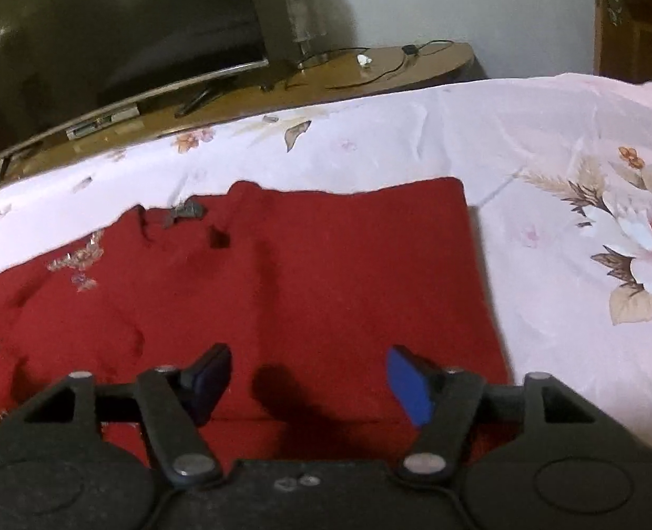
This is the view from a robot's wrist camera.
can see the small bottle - 0
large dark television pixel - (x=95, y=24)
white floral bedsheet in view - 1
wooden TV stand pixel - (x=374, y=72)
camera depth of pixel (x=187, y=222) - 12.4 inches
